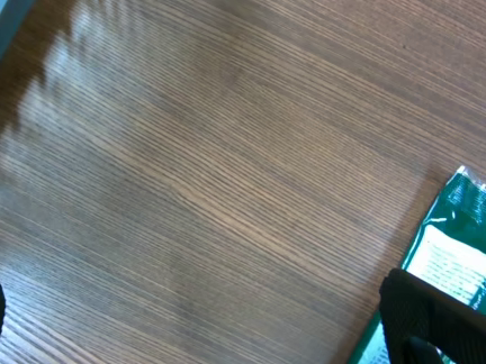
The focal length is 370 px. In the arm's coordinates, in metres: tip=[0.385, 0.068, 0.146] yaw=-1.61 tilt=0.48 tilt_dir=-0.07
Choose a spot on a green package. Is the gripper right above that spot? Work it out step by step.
Green package: at (479, 253)
Where the gripper would land: (189, 215)
Offset right in the picture ~ 0.203 m
Offset up in the picture ~ -0.024 m
Picture right, in the arm's axes = (cos(yaw), sin(yaw)) = (cos(-1.61), sin(-1.61)) = (-0.039, -0.999)
Picture up, in the arm's axes = (-sin(yaw), cos(yaw)) = (0.999, -0.039)
Move = offset right * picture right + offset up * picture up = 0.203 * (-0.039, -0.999) + (-0.024) * (0.999, -0.039) = (-0.032, -0.202) m
New position = tip + move = (0.385, 0.068) + (-0.032, -0.202) = (0.353, -0.134) m
Distance to move = sqrt((-0.032)**2 + (-0.202)**2) = 0.205 m
Lined up (within 0.02 m)? 0.205 >= 0.02, so no
